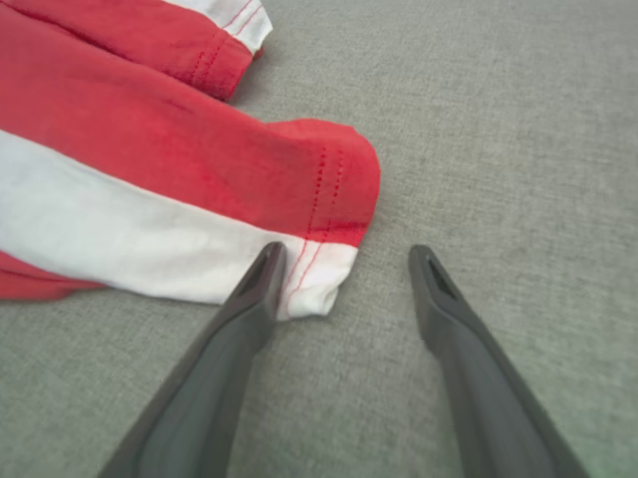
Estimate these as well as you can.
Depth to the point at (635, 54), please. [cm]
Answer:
13.3cm.
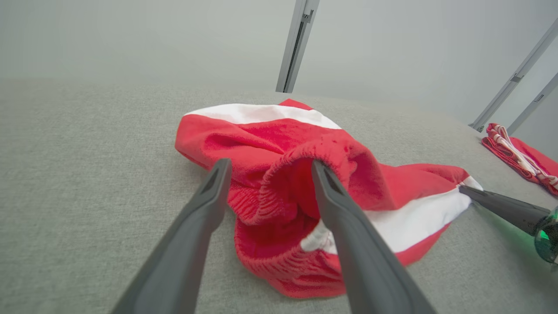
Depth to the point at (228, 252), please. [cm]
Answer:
15.5cm.
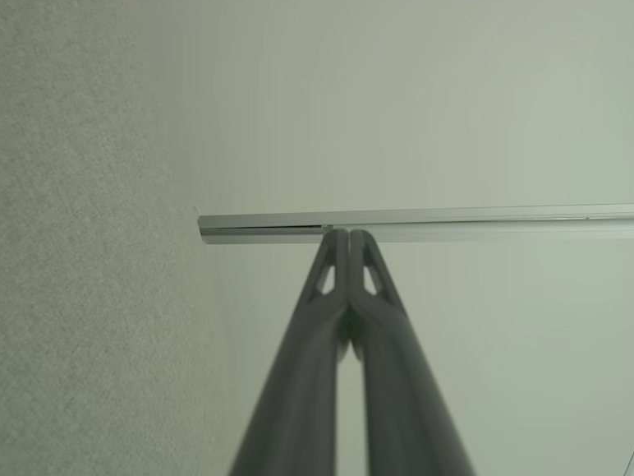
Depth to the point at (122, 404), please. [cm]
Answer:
27.6cm.
